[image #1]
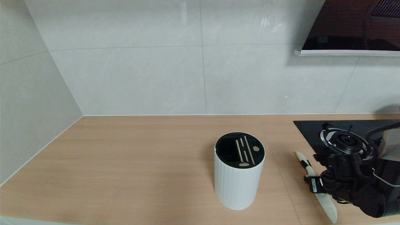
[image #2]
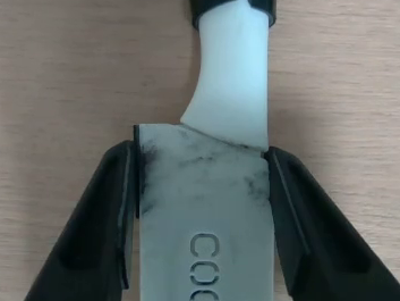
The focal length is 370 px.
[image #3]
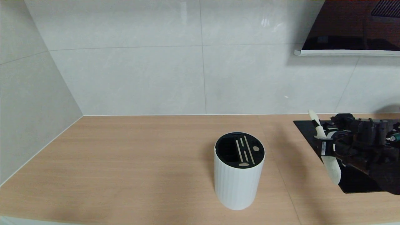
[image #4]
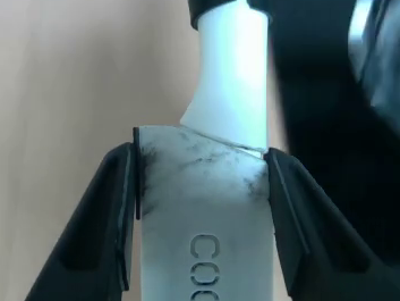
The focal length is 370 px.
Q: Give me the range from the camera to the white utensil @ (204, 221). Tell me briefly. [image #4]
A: 11.8 cm.
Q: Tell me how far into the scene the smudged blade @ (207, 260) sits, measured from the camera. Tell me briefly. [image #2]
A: I'd estimate 11.5 cm.
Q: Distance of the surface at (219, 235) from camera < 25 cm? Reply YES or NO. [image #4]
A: YES
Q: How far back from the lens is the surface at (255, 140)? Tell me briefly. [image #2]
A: Depth: 12.5 cm.
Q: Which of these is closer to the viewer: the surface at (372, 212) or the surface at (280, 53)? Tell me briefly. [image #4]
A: That's the surface at (372, 212).
